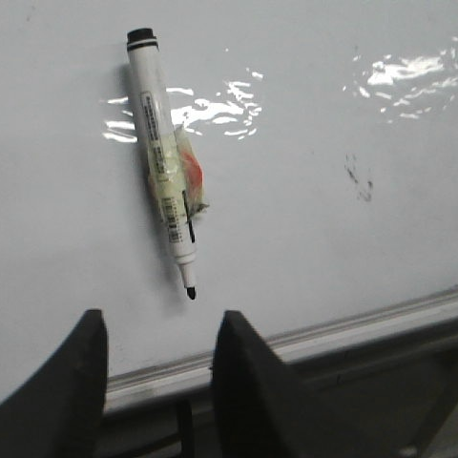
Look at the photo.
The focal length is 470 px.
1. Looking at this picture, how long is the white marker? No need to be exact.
138 millimeters
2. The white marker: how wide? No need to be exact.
17 millimeters
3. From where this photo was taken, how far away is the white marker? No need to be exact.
230 millimeters
